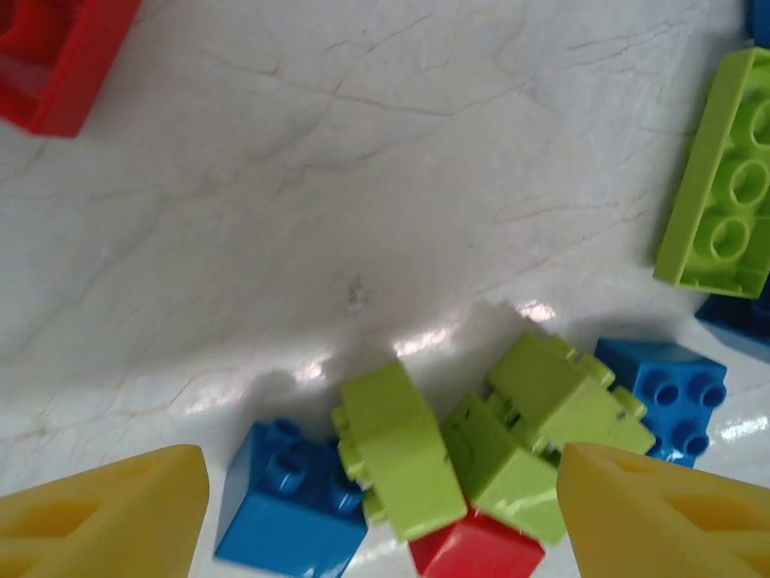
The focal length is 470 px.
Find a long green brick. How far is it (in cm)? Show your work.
Position in the image: (722, 193)
Edges: (711, 83), (711, 293)
Size in pixels = 293 − 83 = 210 px
True size ≈ 5.9 cm
Depth = focal length × true size ÷ size in pixels = 470 × 5.9 ÷ 210 = 13.2 cm
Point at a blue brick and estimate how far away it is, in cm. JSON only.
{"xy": [289, 500], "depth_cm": 10.7}
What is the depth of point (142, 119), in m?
0.108
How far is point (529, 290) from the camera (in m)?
0.140
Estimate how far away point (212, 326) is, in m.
0.124
